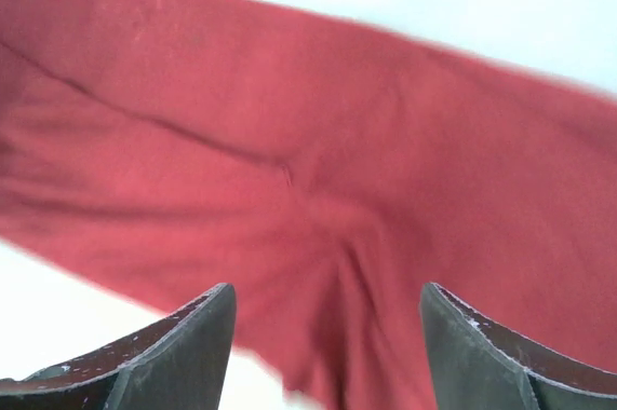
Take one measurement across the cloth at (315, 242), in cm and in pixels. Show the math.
True size: about 21.1 cm
Opposite edges: (280, 372), (374, 29)
Size in pixels = sqrt((374 - 280)^2 + (372 - 29)^2) = 356 px
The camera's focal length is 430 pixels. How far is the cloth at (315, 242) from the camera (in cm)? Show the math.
Distance = focal length * true size / size in pixels = 430 * 21.1 / 356 = 25.5 cm
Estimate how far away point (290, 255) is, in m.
0.26
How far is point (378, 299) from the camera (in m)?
0.25
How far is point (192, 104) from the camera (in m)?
0.27
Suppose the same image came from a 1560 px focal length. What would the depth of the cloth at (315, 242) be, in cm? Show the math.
Distance = focal length * true size / size in pixels = 1560 * 21.1 / 356 = 92.5 cm
